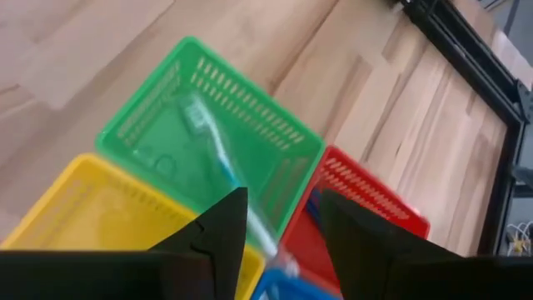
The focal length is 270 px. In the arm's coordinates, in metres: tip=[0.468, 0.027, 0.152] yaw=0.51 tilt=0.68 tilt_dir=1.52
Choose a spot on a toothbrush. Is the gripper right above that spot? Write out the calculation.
Toothbrush: at (225, 165)
Going straight down, the gripper lands at: (207, 203)
Offset right in the picture: about 0.008 m
Offset up in the picture: about 0.032 m
Picture right, in the arm's axes = (cos(yaw), sin(yaw)) = (cos(0.51), sin(0.51)) = (0.873, 0.488)
Picture up, in the arm's axes = (-sin(yaw), cos(yaw)) = (-0.488, 0.873)
Move = offset right * picture right + offset up * picture up = 0.008 * (0.873, 0.488) + 0.032 * (-0.488, 0.873) = (-0.009, 0.032) m
Goal = tip + move = (0.468, 0.027) + (-0.009, 0.032) = (0.459, 0.059) m
Length of the move = sqrt((-0.009)^2 + 0.032^2) = 0.033 m
Lined up (within 0.02 m)? 0.033 >= 0.02, so no
